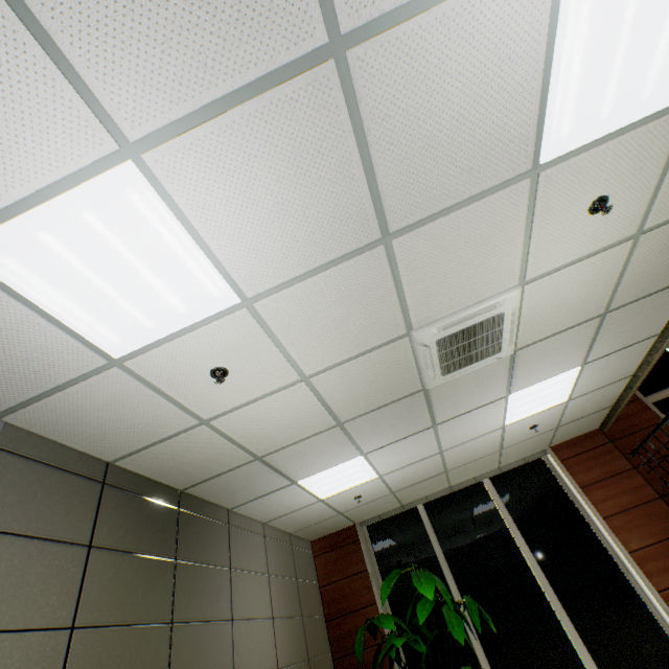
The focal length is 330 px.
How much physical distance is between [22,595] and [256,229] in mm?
2716

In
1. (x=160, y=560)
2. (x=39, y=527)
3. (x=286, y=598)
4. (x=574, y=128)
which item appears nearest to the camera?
(x=574, y=128)

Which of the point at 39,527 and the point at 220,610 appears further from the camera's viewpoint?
the point at 220,610

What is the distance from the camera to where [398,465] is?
5035 mm

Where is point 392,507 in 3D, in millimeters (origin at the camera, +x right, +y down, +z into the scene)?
(1135, 3386, 6547)

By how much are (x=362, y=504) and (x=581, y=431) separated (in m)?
4.27

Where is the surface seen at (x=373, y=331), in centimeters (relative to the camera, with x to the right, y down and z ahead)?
(32, -2, 275)

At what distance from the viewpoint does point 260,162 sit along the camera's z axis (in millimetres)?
1646

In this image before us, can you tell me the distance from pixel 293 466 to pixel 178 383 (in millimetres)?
2115

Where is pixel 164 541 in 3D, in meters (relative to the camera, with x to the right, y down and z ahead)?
(-1.69, 2.06, 3.32)

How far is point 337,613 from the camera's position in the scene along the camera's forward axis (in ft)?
19.4

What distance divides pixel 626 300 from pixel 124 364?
4591 mm

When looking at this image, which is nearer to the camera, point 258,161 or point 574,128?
point 258,161

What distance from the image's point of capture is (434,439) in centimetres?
468

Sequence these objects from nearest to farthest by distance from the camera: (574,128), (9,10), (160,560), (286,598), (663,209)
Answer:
(9,10)
(574,128)
(663,209)
(160,560)
(286,598)

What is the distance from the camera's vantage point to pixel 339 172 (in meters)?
1.78

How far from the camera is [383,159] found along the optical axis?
5.86 ft

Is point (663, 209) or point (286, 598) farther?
point (286, 598)

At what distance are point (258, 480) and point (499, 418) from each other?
11.1 feet

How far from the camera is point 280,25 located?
132 cm

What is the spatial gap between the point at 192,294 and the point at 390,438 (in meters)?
3.15

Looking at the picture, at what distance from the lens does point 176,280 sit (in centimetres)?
197

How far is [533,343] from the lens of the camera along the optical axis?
355cm
